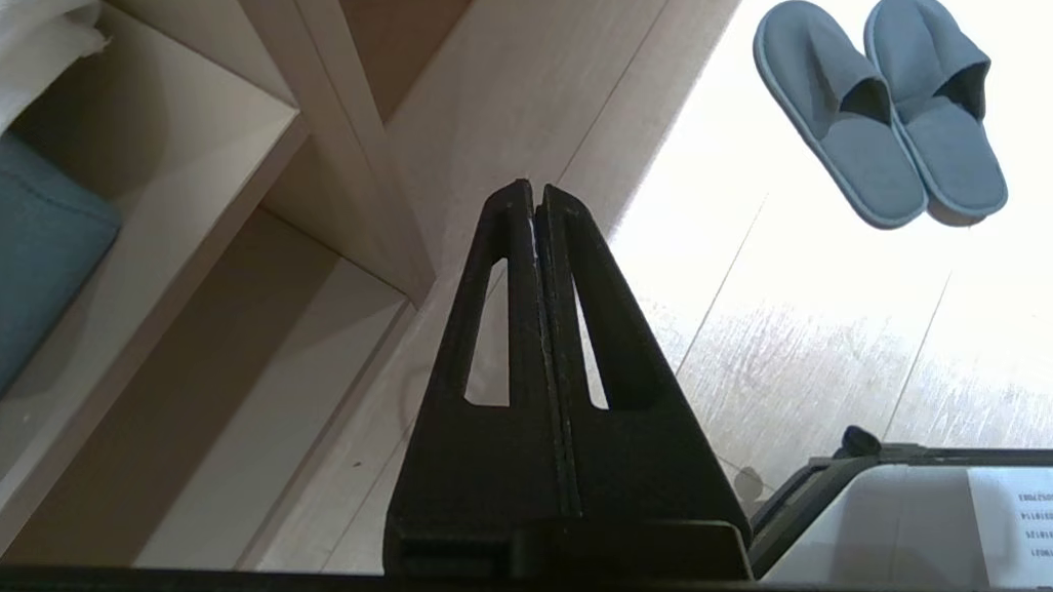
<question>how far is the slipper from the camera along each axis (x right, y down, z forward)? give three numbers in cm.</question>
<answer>(36.3, -15.4, 68.4)</answer>
